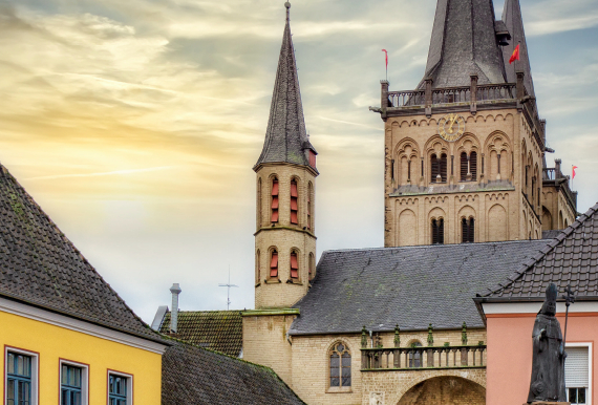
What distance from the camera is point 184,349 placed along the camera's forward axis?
45.2 meters

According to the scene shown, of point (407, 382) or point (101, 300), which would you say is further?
point (407, 382)

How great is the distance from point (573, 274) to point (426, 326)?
27.1 m

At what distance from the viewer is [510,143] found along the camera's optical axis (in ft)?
253

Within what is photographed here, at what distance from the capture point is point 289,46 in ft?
213

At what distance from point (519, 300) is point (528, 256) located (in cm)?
2855

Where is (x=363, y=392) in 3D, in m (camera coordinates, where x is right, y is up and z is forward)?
(2.58, -7.62, 56.47)

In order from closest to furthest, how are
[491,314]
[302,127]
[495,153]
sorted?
1. [491,314]
2. [302,127]
3. [495,153]

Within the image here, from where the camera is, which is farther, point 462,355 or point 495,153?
point 495,153

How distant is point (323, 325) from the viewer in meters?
58.8

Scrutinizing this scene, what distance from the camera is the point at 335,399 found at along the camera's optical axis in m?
57.8

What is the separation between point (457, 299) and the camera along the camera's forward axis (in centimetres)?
5752

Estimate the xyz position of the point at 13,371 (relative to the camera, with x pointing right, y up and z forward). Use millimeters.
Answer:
(-6146, -3655, 30873)

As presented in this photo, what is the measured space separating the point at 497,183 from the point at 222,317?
19896mm

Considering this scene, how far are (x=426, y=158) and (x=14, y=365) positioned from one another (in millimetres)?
50468

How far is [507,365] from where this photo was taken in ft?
99.0

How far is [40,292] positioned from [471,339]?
1068 inches

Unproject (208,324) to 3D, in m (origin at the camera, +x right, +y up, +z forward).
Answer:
(-4.13, -5.59, 64.97)

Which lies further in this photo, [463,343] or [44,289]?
[463,343]

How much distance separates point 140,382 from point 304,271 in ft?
80.8

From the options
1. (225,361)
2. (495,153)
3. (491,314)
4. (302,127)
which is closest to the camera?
(491,314)

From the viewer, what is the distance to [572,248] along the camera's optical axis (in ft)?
102

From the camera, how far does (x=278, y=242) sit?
6137 centimetres
